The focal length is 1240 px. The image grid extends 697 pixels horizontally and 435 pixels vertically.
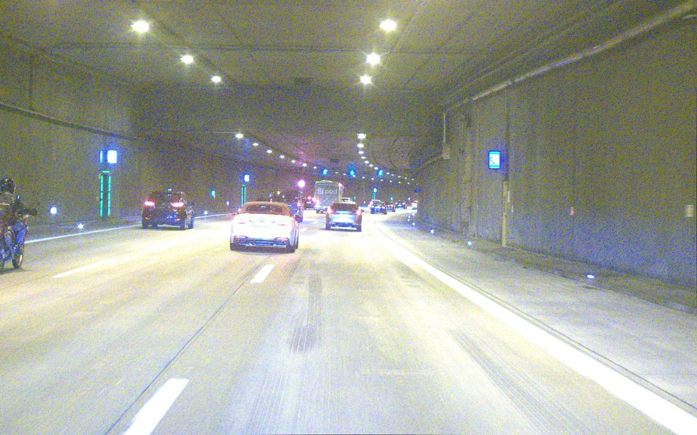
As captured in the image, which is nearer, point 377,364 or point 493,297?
point 377,364

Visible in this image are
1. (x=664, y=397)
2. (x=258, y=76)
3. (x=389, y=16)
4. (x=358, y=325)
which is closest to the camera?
(x=664, y=397)

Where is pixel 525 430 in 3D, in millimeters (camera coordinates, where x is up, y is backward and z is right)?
(-1423, -8171, 1175)

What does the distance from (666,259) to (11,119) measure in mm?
22262

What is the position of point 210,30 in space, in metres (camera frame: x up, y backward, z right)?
(5.41, -37.11, -4.07)

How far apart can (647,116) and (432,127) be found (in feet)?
134

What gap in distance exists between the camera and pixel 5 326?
14124 millimetres

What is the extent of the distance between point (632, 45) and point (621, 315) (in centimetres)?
1029

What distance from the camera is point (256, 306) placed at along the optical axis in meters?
17.1

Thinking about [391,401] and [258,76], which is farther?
[258,76]

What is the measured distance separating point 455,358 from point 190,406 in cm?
360

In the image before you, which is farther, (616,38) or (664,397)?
(616,38)

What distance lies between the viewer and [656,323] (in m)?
15.9

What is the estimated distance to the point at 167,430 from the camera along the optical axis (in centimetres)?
814

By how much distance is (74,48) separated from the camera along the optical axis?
137 ft

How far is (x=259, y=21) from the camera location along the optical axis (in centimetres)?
3440

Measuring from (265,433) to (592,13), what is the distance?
20310 millimetres

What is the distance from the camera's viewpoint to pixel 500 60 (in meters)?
45.3

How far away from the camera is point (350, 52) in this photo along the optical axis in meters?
41.8

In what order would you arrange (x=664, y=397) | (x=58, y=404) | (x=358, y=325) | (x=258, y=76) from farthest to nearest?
(x=258, y=76), (x=358, y=325), (x=664, y=397), (x=58, y=404)

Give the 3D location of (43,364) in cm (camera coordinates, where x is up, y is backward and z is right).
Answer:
(-135, -1111, -271)

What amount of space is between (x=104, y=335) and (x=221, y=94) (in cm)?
5269

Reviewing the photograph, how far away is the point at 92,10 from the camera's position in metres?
32.5
